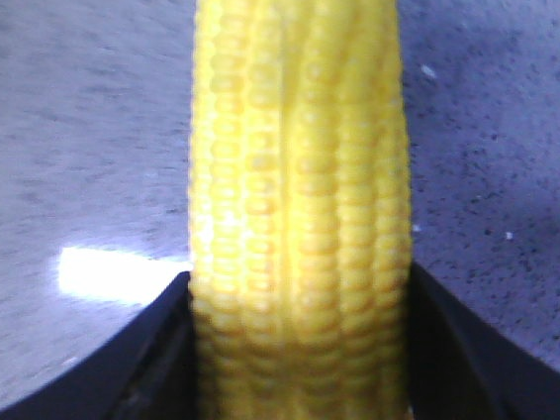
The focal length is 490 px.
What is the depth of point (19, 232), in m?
0.238
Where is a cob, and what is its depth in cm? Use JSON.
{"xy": [302, 193], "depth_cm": 8.8}
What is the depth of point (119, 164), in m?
0.235
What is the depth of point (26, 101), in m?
0.238
